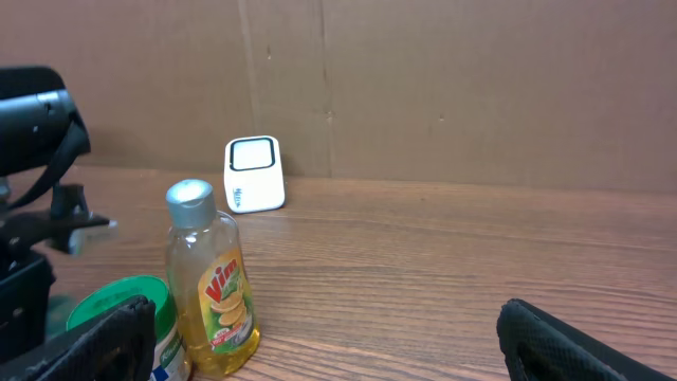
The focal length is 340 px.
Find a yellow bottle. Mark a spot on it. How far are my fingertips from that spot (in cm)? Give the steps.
Where the fingertips would meet: at (334, 315), depth ≈ 9.5 cm
Yellow bottle: at (205, 265), depth ≈ 24.5 cm
Forward = object depth − fingertip depth = 24.5 − 9.5 = 15.0 cm
Right of the fingertips ≈ -9.3 cm
Down from the fingertips ≈ 2.0 cm
Distance = √(forward² + right² + down²) = √(15.0² + (-9.3)² + 2.0²) = 17.8 cm
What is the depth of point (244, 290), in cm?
28.3
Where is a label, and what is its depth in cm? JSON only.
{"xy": [224, 292], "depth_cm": 25.9}
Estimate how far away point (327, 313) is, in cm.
34.5
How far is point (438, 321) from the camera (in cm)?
33.0
